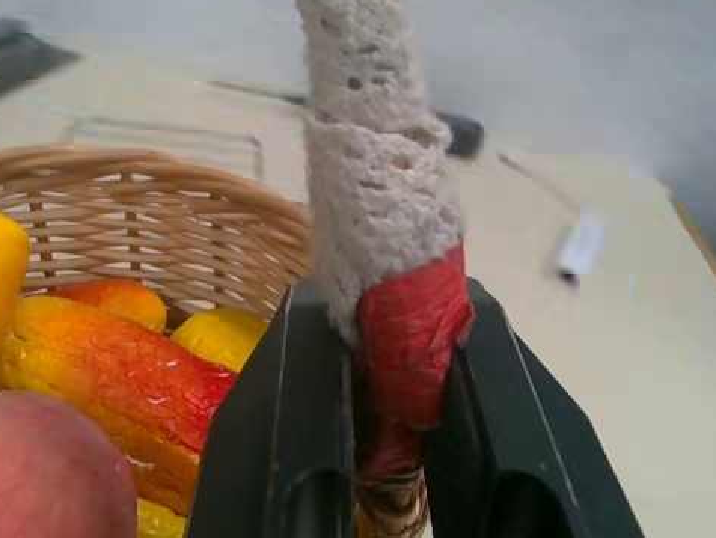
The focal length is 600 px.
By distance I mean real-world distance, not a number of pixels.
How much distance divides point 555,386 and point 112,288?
200 millimetres

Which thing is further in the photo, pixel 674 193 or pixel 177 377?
pixel 674 193

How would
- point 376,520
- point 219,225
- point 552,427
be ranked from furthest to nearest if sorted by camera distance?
point 219,225 → point 376,520 → point 552,427

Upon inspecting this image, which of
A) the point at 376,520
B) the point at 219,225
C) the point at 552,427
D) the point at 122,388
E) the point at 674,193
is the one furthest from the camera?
the point at 674,193

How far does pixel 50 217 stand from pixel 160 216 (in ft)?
0.14

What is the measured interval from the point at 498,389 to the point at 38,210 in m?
0.21

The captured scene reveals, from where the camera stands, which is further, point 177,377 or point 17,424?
point 177,377

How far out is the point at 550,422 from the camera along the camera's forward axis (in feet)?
0.20

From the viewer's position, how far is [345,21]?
63 mm

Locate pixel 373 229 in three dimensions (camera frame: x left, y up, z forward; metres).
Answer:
(-0.002, 0.004, 0.064)

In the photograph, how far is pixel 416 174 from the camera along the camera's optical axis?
0.210ft

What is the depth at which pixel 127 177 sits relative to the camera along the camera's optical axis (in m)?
0.23

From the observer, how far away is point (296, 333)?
0.07 meters

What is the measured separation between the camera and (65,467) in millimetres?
102

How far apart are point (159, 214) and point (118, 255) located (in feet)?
0.08

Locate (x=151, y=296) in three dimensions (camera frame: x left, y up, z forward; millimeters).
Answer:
(82, -11, 234)

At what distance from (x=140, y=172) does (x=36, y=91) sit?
1.295ft

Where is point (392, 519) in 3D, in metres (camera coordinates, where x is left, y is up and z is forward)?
(-0.005, -0.038, 0.092)

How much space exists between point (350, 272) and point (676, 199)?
2.094ft

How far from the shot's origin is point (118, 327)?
18.8 cm

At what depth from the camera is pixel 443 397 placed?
0.07 meters

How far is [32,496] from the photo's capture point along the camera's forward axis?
95 mm

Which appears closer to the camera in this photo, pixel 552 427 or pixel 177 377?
pixel 552 427
